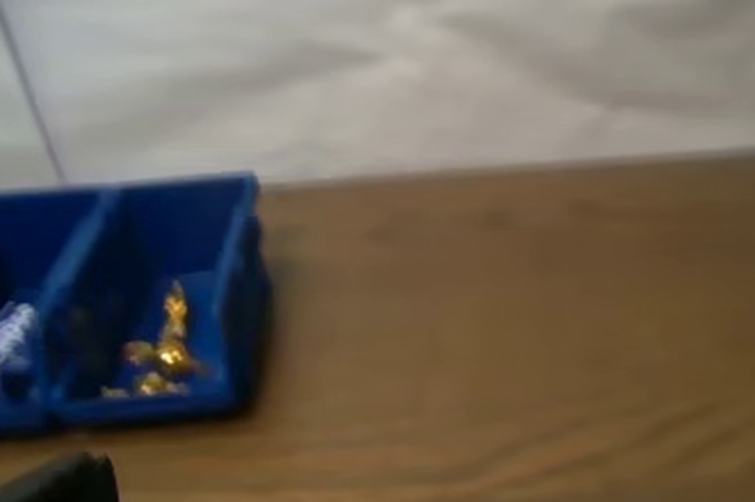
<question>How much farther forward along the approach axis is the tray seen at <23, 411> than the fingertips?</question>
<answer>225 millimetres</answer>
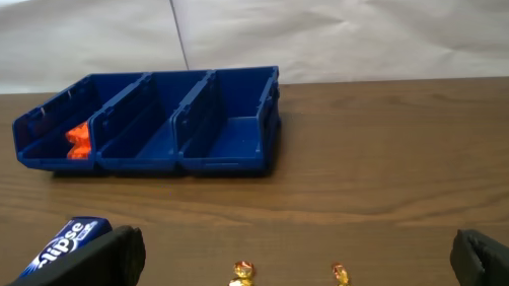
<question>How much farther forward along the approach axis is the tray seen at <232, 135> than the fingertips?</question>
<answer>322 millimetres</answer>
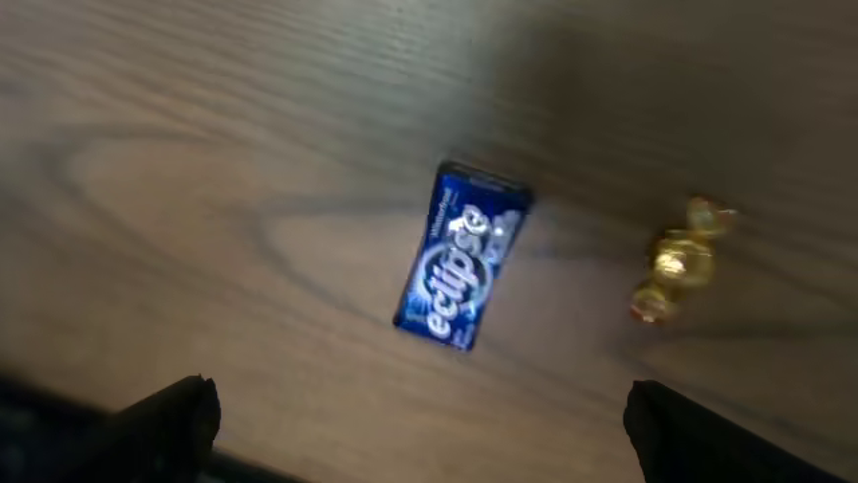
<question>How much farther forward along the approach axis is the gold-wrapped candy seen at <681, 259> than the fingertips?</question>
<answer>79 millimetres</answer>
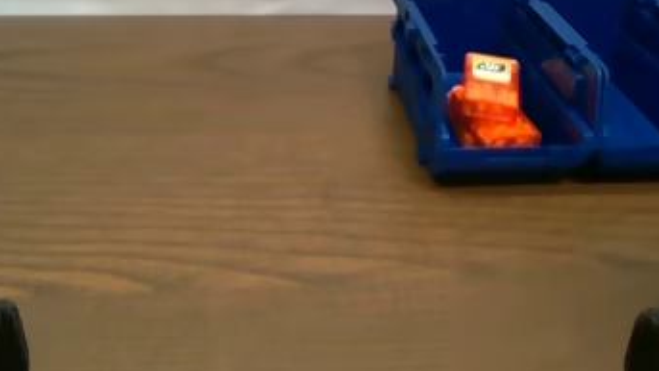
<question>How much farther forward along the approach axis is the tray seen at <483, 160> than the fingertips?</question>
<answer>255 millimetres</answer>
